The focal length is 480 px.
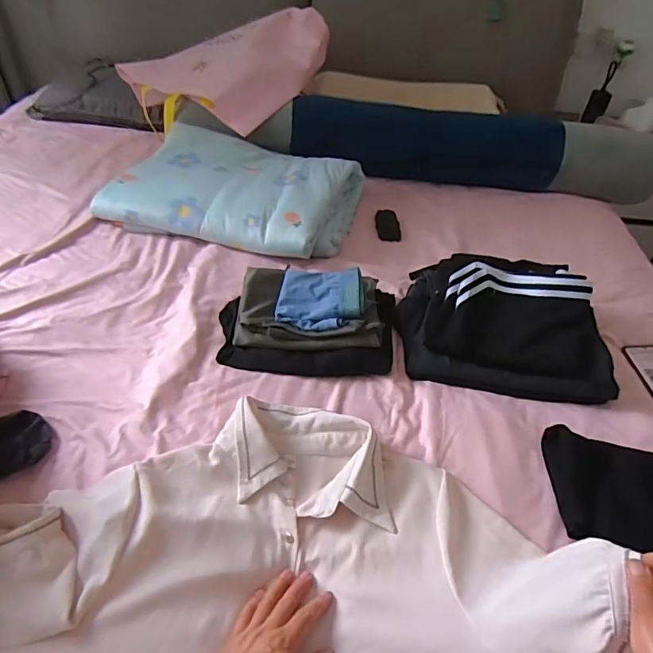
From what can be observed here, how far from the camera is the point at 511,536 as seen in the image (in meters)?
0.568

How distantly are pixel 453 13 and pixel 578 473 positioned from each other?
1515 mm

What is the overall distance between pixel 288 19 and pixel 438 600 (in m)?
1.399

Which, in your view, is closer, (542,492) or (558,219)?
(542,492)

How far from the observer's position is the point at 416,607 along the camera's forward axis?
0.504m

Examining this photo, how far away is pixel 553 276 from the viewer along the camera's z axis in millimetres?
771

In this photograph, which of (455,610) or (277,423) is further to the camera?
(277,423)

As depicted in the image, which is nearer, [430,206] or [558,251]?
[558,251]

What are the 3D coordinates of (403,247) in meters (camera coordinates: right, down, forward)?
(0.171, -0.176, 1.063)

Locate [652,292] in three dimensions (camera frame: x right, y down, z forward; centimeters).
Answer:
(65.5, -6.8, 95.7)

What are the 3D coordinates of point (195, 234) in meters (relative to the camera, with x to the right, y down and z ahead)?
(-0.272, -0.190, 0.984)

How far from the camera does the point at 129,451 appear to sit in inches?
24.34

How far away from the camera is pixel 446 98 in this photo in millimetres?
1576

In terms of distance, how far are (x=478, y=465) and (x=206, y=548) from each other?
0.362 meters

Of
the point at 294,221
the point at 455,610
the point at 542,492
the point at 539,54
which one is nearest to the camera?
the point at 455,610

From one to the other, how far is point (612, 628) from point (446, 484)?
22.2 cm

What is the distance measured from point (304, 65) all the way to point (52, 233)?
0.748 meters

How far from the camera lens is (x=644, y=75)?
5.825 ft

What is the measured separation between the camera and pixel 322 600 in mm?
509

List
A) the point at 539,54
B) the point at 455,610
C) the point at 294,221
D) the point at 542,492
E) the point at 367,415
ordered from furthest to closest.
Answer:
the point at 539,54
the point at 294,221
the point at 367,415
the point at 542,492
the point at 455,610

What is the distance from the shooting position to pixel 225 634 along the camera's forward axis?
0.495 metres

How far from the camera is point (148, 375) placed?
71.6 centimetres

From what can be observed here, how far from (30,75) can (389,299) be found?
1.842m
